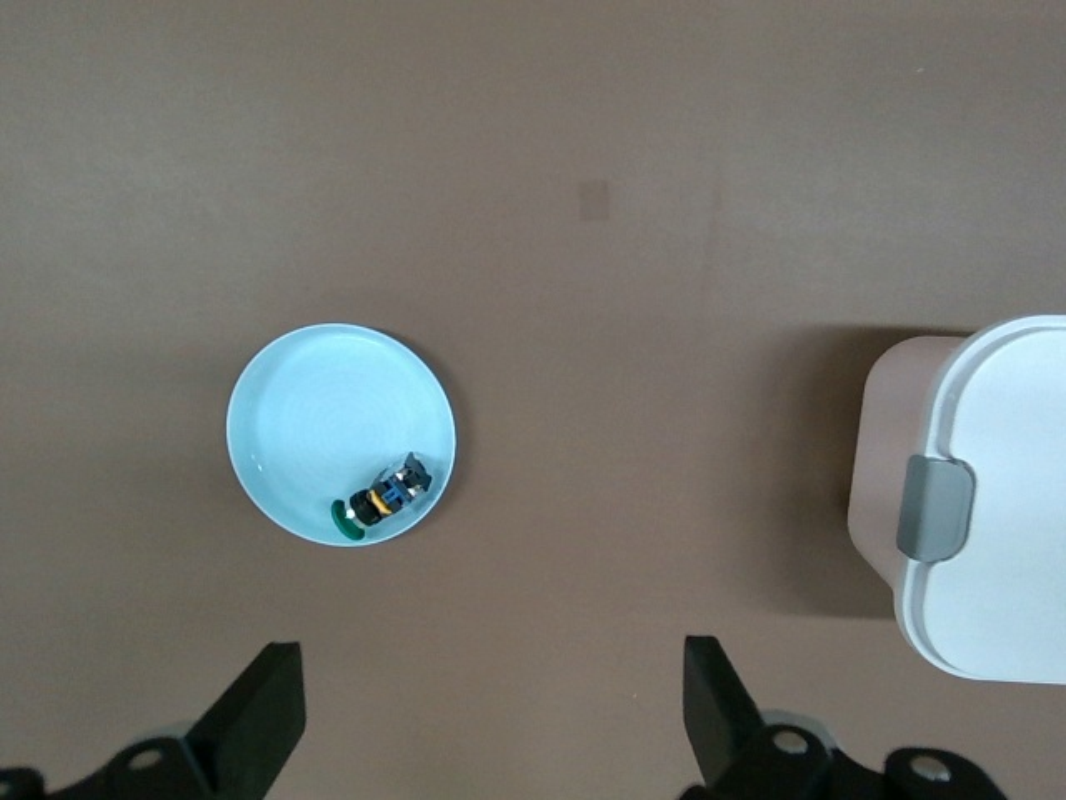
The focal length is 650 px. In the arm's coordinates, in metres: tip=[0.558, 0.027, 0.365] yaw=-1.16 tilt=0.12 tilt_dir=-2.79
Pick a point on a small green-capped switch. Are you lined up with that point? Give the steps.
Small green-capped switch: at (385, 497)
Where the gripper would land: (528, 390)
Gap right in the picture ≈ -0.113 m
Gap up in the picture ≈ -0.076 m
Picture right, in the arm's axes = (cos(yaw), sin(yaw)) = (cos(-1.16), sin(-1.16)) = (0.399, -0.917)
Picture up, in the arm's axes = (-sin(yaw), cos(yaw)) = (0.917, 0.399)
Move = gap right × picture right + gap up × picture up = -0.113 × (0.399, -0.917) + (-0.076) × (0.917, 0.399) = (-0.115, 0.073) m
Target = tip + move = (0.558, 0.027) + (-0.115, 0.073) = (0.443, 0.100) m
Length of the move = √((-0.115)² + 0.073²) = 0.136 m
Lined up (within 0.02 m)? 0.136 ≥ 0.02, so no
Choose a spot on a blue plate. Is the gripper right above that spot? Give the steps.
Blue plate: at (308, 409)
Where the gripper would land: (528, 390)
Gap right in the picture ≈ -0.181 m
Gap up in the picture ≈ -0.013 m
Picture right, in the arm's axes = (cos(yaw), sin(yaw)) = (cos(-1.16), sin(-1.16)) = (0.399, -0.917)
Picture up, in the arm's axes = (-sin(yaw), cos(yaw)) = (0.917, 0.399)
Move = gap right × picture right + gap up × picture up = -0.181 × (0.399, -0.917) + (-0.013) × (0.917, 0.399) = (-0.084, 0.161) m
Target = tip + move = (0.558, 0.027) + (-0.084, 0.161) = (0.474, 0.188) m
Length of the move = √((-0.084)² + 0.161²) = 0.182 m
Lined up (within 0.02 m)? 0.182 ≥ 0.02, so no
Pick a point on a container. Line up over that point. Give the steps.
Container: at (1000, 502)
Where the gripper would land: (528, 390)
Gap right in the picture ≈ 0.289 m
Gap up in the picture ≈ -0.045 m
Picture right, in the arm's axes = (cos(yaw), sin(yaw)) = (cos(-1.16), sin(-1.16)) = (0.399, -0.917)
Picture up, in the arm's axes = (-sin(yaw), cos(yaw)) = (0.917, 0.399)
Move = gap right × picture right + gap up × picture up = 0.289 × (0.399, -0.917) + (-0.045) × (0.917, 0.399) = (0.074, -0.283) m
Target = tip + move = (0.558, 0.027) + (0.074, -0.283) = (0.632, -0.256) m
Length of the move = √(0.074² + (-0.283)²) = 0.293 m
Already lined up (within 0.02 m)? 0.293 ≥ 0.02, so no
